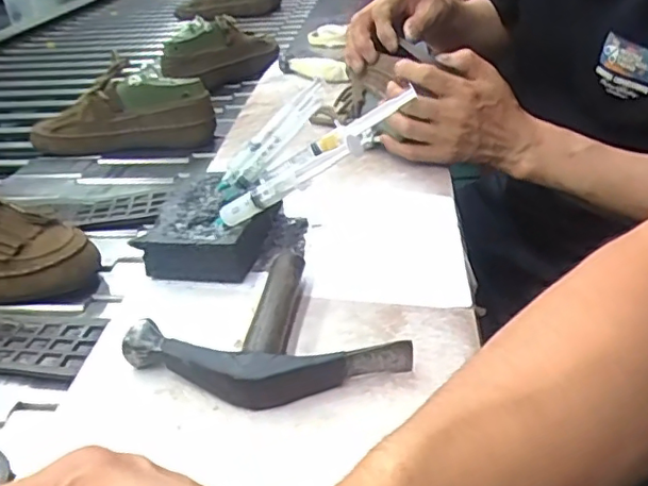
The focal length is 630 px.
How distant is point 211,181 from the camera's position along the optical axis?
21.73 inches

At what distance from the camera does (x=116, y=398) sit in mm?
401

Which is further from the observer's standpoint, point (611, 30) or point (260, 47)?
point (260, 47)

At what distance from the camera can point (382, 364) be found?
0.373 meters

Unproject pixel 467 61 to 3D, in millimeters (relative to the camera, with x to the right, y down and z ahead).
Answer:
(138, -175, 603)

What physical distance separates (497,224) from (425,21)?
318mm

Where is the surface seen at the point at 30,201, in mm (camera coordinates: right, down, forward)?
(-343, -48, 737)

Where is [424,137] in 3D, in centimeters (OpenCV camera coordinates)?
(9.7, -10.2, 60.8)

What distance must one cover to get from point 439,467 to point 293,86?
0.759 metres

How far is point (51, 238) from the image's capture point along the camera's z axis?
1.837 feet

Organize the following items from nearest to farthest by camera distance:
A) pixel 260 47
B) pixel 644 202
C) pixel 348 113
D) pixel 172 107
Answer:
pixel 644 202, pixel 348 113, pixel 172 107, pixel 260 47

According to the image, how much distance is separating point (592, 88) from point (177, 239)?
0.508 metres

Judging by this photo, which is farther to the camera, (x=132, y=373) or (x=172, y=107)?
(x=172, y=107)

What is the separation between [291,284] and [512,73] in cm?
58.0

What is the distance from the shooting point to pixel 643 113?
667mm

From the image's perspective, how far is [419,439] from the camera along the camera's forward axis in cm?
23.1

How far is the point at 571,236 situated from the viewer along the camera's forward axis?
2.630 ft

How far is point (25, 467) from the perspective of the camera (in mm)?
412

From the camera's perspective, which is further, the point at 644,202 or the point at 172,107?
the point at 172,107

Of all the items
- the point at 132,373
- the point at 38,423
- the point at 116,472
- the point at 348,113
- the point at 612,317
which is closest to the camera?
the point at 116,472

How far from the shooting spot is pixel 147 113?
84.5 centimetres

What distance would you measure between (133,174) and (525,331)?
630 millimetres

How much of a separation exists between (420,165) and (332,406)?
33.8cm
